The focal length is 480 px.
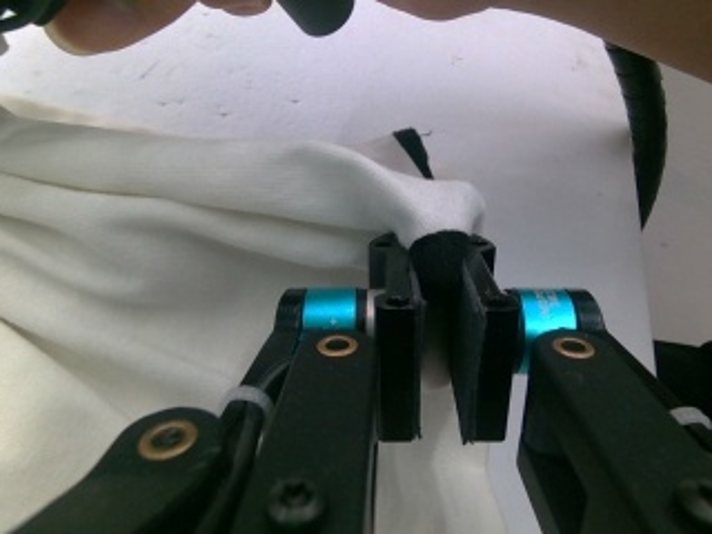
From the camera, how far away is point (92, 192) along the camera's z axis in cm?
17.6

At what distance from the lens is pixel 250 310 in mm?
166

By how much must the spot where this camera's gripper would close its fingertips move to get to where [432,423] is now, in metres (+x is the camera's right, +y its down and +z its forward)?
(0.007, 0.040, 0.034)

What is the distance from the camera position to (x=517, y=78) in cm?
26.1

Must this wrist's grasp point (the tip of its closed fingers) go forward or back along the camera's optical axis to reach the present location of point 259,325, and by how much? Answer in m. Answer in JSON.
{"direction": "forward", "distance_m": 0.051}

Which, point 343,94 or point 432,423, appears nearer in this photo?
point 432,423

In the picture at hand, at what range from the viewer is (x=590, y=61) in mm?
280

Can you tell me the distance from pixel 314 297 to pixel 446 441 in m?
0.081

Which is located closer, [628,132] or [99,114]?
[99,114]

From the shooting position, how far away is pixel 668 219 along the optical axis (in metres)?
1.090

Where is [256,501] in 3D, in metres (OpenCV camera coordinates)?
(-0.010, 0.023, 0.048)

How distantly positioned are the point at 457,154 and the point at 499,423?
0.160m

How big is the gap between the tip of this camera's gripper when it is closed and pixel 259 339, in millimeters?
71

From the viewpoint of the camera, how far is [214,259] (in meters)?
0.169

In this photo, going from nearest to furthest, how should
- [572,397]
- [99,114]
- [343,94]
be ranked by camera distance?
[572,397] → [99,114] → [343,94]

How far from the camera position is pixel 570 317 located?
82mm

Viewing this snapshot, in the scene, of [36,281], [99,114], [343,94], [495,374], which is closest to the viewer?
[495,374]

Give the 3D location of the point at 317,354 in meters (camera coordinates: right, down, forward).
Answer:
(-0.006, 0.013, 0.071)

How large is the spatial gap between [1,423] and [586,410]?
152 millimetres

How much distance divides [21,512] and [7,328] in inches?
2.19

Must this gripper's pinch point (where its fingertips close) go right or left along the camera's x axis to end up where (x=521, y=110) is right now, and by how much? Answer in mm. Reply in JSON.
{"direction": "right", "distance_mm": 70}

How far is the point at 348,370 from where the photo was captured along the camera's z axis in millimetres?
68

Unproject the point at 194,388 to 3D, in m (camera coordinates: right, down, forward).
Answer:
(-0.049, 0.037, 0.150)

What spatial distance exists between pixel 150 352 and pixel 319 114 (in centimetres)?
13.4

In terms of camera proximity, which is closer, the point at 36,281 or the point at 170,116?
the point at 36,281

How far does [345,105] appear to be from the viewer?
0.235 m

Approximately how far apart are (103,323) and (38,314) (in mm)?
20
